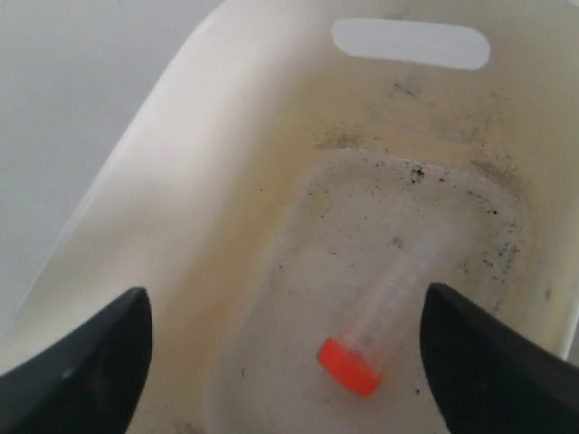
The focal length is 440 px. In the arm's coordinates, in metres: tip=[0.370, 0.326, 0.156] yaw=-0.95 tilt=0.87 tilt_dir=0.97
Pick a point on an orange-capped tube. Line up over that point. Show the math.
Orange-capped tube: at (380, 316)
Spot straight below the gripper: (384, 367)
Error right in the picture ≈ 0.000 m
Error up in the picture ≈ 0.028 m
Picture right, in the arm's axes = (cos(yaw), sin(yaw)) = (cos(-0.95), sin(-0.95)) = (0.582, -0.813)
Picture up, in the arm's axes = (-sin(yaw), cos(yaw)) = (0.813, 0.582)
Move = error right · picture right + error up · picture up = 0.000 · (0.582, -0.813) + 0.028 · (0.813, 0.582) = (0.023, 0.016) m
Target = tip + move = (0.370, 0.326) + (0.023, 0.016) = (0.393, 0.342) m
Length of the move = √(0.023² + 0.016²) = 0.028 m
Already lined up (within 0.02 m)? 0.028 ≥ 0.02, so no
